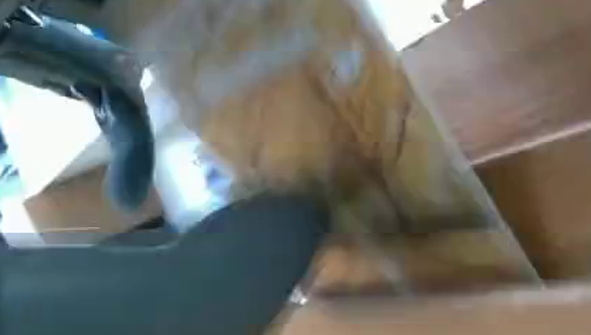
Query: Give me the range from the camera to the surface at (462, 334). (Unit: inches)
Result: 3.1in
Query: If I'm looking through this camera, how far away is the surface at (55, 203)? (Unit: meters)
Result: 0.962m
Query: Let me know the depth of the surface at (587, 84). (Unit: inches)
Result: 5.9in
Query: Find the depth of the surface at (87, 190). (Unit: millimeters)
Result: 987mm
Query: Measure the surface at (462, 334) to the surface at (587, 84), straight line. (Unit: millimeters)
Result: 95mm
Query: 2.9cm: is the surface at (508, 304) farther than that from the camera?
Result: yep
